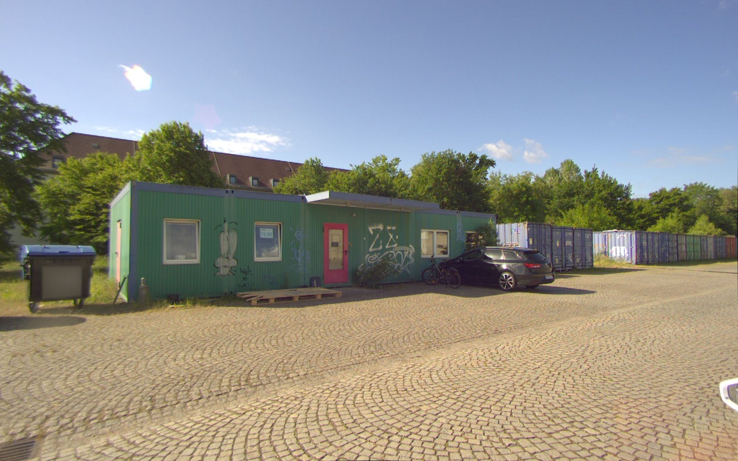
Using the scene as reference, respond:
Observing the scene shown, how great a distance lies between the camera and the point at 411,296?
1034 centimetres

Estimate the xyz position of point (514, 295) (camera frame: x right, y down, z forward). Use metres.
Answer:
(4.11, 1.72, 10.87)

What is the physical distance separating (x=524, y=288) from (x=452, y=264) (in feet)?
7.95

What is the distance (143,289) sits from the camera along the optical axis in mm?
9245

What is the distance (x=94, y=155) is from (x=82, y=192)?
12119 millimetres

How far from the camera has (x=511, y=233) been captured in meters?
20.9

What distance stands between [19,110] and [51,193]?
79.5 feet

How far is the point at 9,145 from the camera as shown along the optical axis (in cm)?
2727

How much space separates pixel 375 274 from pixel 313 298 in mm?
4150

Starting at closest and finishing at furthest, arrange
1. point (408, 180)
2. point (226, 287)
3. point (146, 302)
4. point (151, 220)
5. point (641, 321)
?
point (641, 321), point (146, 302), point (151, 220), point (226, 287), point (408, 180)

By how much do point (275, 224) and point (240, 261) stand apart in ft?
5.31

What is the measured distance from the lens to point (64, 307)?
27.0 ft

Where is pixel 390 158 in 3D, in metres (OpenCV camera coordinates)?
(3.52, -13.72, 71.79)

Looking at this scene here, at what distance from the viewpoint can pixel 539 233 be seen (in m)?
21.2

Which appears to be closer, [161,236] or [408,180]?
[161,236]

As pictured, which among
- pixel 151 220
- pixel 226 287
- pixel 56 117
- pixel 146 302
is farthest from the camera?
pixel 56 117

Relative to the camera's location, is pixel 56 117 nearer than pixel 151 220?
No

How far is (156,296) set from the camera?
9340 mm

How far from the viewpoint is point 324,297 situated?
1006 centimetres

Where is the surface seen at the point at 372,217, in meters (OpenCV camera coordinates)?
(0.04, -0.57, 14.35)

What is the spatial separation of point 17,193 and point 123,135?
143 ft

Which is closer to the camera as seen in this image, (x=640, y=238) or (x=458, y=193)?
(x=640, y=238)

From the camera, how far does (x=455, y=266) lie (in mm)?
13087
